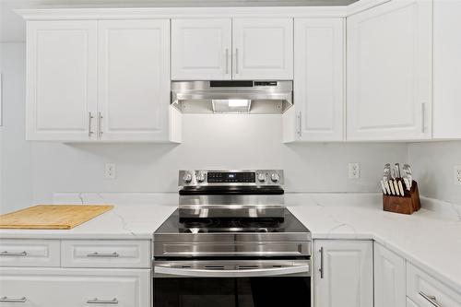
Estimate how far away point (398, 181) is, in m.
1.937
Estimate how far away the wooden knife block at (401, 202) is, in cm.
191.1
